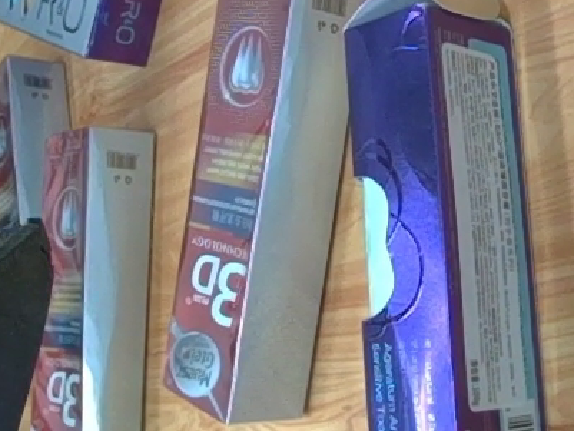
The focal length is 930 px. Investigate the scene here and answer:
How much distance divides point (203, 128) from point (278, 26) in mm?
63

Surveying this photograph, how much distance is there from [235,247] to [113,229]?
127 mm

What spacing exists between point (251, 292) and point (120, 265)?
0.464ft

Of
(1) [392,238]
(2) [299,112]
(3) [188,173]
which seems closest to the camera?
(1) [392,238]

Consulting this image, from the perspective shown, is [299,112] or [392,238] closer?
[392,238]

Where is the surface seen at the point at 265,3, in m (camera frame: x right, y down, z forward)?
(-0.009, -0.089, 0.382)

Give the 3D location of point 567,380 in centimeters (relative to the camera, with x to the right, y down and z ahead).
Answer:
(9.3, 5.4, 30.9)

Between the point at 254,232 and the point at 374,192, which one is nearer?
the point at 374,192

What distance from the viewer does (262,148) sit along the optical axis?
1.242ft

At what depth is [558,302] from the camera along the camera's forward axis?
1.026ft

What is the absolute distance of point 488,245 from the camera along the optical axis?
305mm

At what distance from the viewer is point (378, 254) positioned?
1.020 feet

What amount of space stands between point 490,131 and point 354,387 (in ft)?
0.428

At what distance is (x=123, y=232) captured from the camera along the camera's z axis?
50.1 centimetres

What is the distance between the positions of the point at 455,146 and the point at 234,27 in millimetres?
139

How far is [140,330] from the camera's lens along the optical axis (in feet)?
1.665

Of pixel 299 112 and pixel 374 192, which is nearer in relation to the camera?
pixel 374 192

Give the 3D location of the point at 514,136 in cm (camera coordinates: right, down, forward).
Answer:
(8.0, -2.8, 32.3)

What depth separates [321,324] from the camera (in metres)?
0.404

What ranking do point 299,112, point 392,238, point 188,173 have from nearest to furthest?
1. point 392,238
2. point 299,112
3. point 188,173

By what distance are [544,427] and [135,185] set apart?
27.2cm

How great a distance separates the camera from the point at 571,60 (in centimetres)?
31.2

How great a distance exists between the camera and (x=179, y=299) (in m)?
0.417
